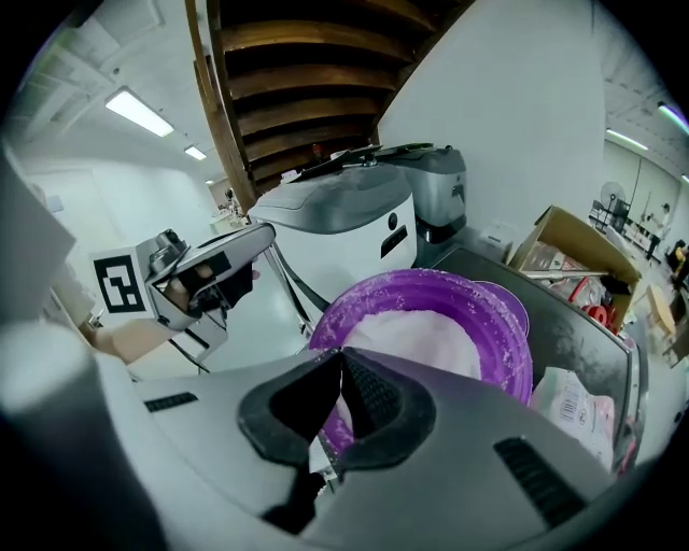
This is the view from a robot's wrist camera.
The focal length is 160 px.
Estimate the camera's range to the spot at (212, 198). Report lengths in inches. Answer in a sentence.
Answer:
The spot at (212, 198) sits 138.3 in from the camera.
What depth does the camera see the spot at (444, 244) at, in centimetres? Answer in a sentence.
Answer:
The spot at (444, 244) lies at roughly 88.0 cm from the camera.
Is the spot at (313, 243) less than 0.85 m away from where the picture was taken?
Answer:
yes
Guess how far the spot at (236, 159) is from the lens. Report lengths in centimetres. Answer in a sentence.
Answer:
Along the camera's viewing axis, the spot at (236, 159) is 97.7 cm out.
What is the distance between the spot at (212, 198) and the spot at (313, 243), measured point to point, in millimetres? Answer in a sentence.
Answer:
The distance of the spot at (212, 198) from the spot at (313, 243) is about 5054 mm.
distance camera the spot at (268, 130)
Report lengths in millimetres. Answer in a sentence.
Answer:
Relative to the camera, the spot at (268, 130) sits at a depth of 872 mm.
